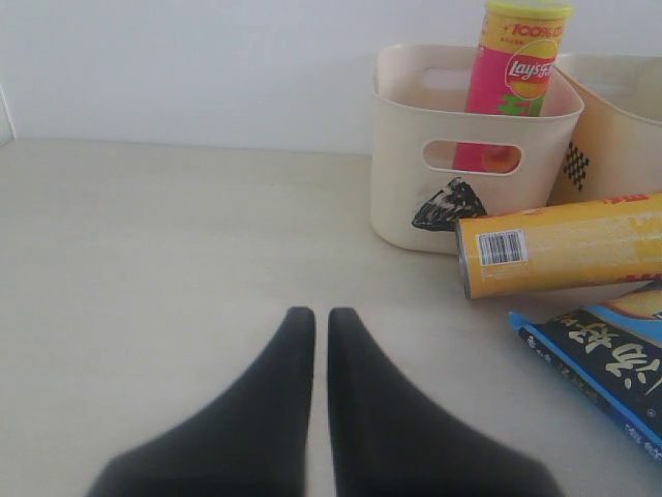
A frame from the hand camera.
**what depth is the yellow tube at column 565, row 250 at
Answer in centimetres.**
35.3 cm.

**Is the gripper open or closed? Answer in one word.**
Closed

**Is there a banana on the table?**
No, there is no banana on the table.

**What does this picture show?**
A robot gripper points over a pale tabletop, with cream bins, a pink Lay's can, a yellow-orange tube lying on its side and a dark blue packet towards the right.

